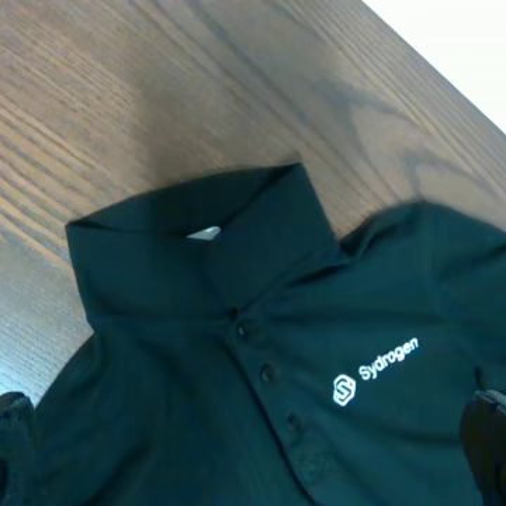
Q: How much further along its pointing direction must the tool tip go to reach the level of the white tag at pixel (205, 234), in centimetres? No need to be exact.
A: 25 cm more.
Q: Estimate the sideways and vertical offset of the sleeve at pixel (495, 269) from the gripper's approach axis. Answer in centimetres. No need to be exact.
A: Move the gripper 23 cm right and 13 cm down.
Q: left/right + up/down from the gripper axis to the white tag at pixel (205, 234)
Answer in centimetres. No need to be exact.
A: Shift 3 cm left and 7 cm down.
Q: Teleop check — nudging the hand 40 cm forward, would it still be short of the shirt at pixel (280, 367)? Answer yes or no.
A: no
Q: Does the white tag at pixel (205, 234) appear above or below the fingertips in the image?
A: In the image, the white tag at pixel (205, 234) is above the fingertips.
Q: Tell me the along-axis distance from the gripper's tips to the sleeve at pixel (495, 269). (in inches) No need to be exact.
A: 12 in or so.
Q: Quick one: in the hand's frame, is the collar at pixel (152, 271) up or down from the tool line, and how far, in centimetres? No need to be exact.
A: The gripper's vertical error to the collar at pixel (152, 271), expressed in its own frame, is 8 cm down.
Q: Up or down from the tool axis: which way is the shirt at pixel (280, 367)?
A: For pointing at the shirt at pixel (280, 367), the required vertical shift in the tool frame is down.
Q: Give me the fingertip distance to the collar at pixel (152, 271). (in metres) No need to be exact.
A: About 0.24 m straight-line.
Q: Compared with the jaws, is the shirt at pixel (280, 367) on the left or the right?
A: Should be right.
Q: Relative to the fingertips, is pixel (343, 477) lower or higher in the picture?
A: In the picture, pixel (343, 477) appears lower than the fingertips.
